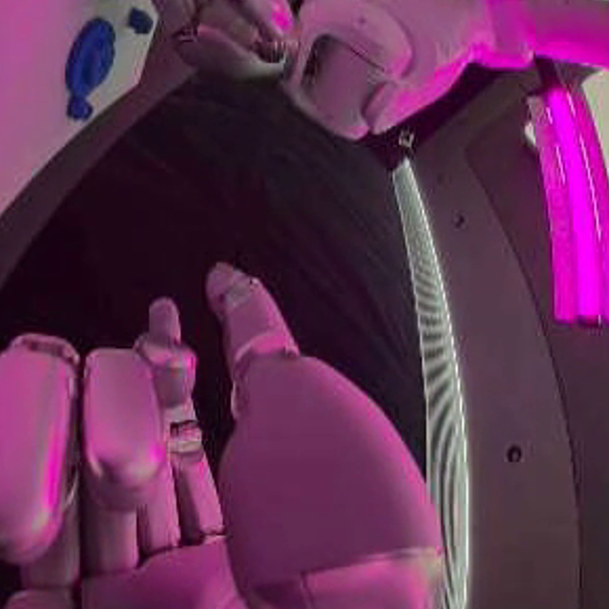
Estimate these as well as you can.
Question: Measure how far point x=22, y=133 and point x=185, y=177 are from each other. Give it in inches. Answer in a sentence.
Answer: That's roughly 30.5in.

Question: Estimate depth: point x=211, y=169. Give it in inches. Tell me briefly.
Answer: 38.2in, roughly.

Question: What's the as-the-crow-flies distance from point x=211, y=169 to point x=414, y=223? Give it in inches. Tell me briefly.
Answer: Around 70.1in, point to point.

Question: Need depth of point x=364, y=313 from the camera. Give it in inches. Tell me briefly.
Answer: Somewhere near 50.9in.

